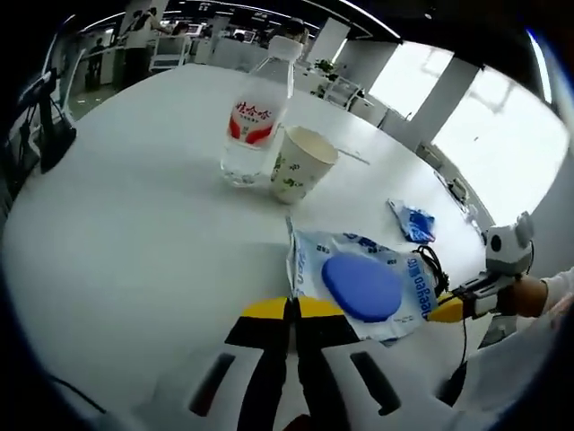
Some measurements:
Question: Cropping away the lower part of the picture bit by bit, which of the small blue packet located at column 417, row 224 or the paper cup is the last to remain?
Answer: the paper cup

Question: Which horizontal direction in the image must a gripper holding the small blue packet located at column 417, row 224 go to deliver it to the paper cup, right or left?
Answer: left

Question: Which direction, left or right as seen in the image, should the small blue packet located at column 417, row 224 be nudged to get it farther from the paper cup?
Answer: right

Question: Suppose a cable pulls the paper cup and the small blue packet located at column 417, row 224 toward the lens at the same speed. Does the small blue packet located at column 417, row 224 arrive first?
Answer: no

